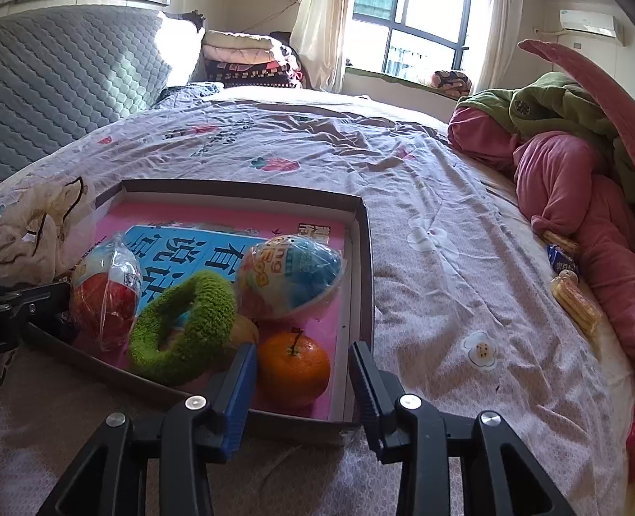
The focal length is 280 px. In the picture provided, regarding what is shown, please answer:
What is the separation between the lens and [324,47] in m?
1.910

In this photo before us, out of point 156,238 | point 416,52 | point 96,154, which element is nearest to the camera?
point 156,238

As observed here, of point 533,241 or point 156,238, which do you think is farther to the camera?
point 533,241

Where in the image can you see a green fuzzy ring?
(182, 326)

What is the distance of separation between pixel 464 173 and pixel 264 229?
1.486 feet

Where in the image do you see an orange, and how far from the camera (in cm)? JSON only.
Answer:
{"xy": [293, 362], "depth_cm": 11.4}

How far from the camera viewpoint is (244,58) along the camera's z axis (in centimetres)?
139.4

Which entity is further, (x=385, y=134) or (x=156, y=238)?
(x=385, y=134)

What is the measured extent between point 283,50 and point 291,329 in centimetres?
207.5

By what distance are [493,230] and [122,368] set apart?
1.314 feet

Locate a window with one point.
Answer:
(416, 21)

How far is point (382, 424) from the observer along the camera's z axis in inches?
2.45

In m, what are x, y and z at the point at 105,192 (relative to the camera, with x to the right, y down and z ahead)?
(-0.250, -0.084, 0.254)

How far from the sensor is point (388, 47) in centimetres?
249.2

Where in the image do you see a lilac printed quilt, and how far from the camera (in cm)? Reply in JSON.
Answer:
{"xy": [421, 197], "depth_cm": 37.4}

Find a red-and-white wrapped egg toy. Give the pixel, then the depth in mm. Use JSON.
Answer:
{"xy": [105, 292], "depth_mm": 117}

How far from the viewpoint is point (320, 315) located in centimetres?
14.2

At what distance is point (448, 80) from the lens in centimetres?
210.2

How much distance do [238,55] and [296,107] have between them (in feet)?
3.786

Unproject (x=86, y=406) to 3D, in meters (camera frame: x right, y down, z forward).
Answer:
(-0.134, 0.084, 0.101)

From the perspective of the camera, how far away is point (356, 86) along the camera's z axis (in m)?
2.280

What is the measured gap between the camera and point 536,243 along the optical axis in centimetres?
35.6
